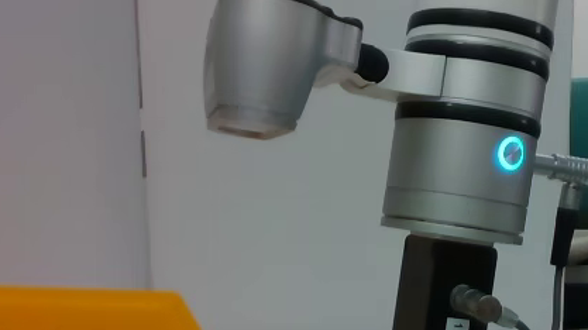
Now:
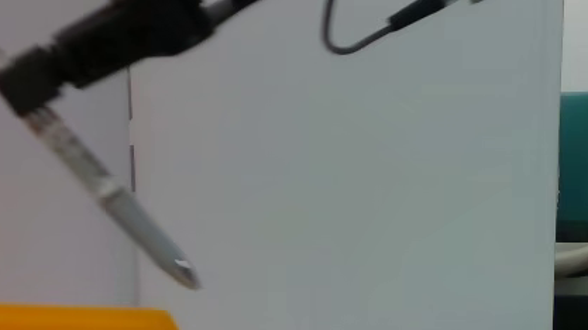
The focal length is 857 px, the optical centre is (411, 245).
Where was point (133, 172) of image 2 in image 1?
[144, 158]
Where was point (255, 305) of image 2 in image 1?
[266, 290]
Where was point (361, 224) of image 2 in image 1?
[371, 209]
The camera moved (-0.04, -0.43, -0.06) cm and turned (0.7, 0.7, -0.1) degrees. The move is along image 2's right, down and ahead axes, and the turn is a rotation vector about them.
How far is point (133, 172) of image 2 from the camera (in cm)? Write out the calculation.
Same point in image 1: (144, 158)
Lens distortion: small
With the camera's turn undone = (144, 158) rotated by (-0.7, -0.7, 0.1) degrees = (133, 168)
Shift in y = 168 - 172 = -4 px, too small to triangulate
Depth by eye: about 81.6 cm
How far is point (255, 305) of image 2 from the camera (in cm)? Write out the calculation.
Same point in image 1: (266, 290)
Lens distortion: small
With the camera's turn undone = (266, 290) rotated by (-0.7, -0.7, 0.1) degrees = (255, 300)
Shift in y = 300 - 305 = -5 px, too small to triangulate
Depth by eye: about 82.0 cm
